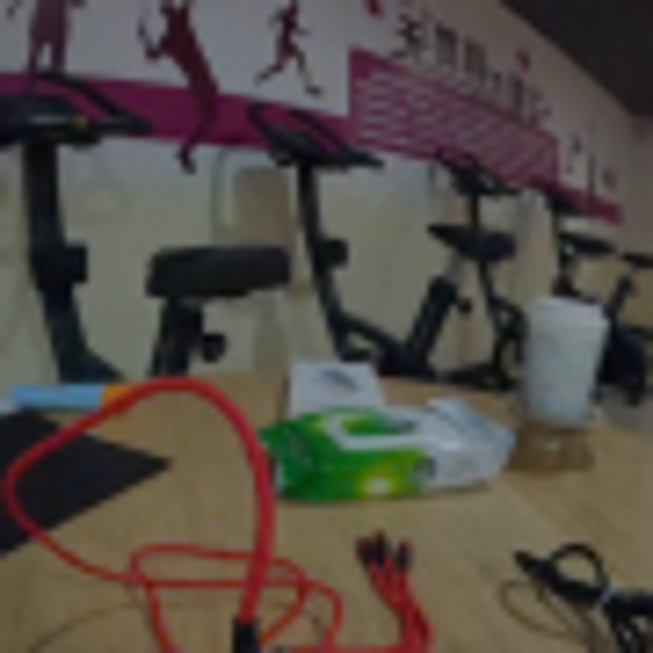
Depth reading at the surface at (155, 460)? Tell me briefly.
Somewhere near 0.53 metres.
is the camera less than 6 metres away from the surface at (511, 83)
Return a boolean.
true
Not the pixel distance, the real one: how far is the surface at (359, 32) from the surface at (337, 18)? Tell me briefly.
It's about 0.17 metres.
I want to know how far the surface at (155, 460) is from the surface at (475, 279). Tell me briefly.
roughly 3.63 metres
